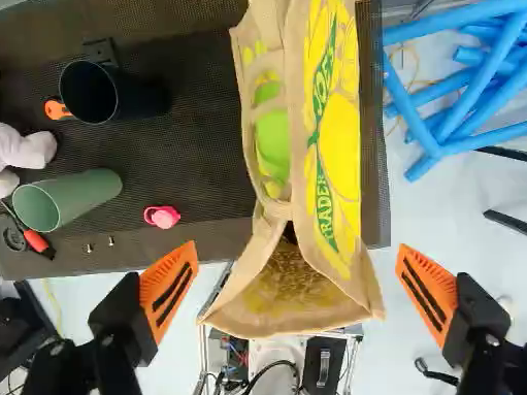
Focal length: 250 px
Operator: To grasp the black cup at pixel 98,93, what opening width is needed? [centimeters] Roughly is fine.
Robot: 7
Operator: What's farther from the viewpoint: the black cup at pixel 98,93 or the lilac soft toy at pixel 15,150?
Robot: lilac soft toy
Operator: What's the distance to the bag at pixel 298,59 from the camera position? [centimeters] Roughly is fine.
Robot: 22
